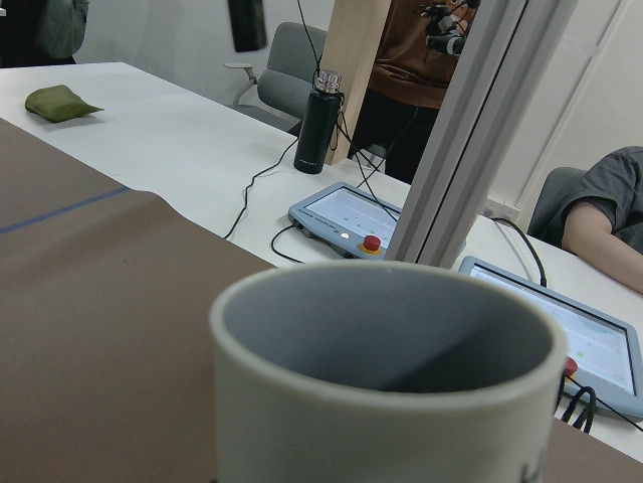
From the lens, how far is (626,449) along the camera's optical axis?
57.4cm

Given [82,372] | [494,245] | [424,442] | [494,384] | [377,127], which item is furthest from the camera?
[377,127]

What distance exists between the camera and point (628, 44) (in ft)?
6.087

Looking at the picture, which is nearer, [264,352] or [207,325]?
[264,352]

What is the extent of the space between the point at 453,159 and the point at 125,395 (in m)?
0.324

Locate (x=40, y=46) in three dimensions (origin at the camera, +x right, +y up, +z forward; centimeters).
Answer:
(-128.3, 87.8, 210.3)

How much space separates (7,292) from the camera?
1.386 feet

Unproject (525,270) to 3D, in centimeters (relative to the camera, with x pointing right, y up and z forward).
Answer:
(40.7, -6.0, 93.2)

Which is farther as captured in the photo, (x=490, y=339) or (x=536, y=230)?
(x=536, y=230)

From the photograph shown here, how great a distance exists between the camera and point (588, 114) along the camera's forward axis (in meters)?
2.006

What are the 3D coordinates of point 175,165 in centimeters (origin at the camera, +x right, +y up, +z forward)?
(-30.3, 15.3, 95.4)

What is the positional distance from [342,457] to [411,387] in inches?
2.99

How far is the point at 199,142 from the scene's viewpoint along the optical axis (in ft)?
3.557

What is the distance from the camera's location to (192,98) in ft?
4.393

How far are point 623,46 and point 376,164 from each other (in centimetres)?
123.9

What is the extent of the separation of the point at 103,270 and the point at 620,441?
0.649m

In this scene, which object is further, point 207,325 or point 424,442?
point 207,325

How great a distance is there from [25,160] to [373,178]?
2.423ft

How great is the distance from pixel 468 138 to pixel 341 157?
2.700 ft

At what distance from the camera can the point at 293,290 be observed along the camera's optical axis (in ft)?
0.479

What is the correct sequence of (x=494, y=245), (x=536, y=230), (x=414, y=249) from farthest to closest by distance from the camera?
(x=536, y=230) → (x=494, y=245) → (x=414, y=249)

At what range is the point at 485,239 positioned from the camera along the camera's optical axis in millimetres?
1013

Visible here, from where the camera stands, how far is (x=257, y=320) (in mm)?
140
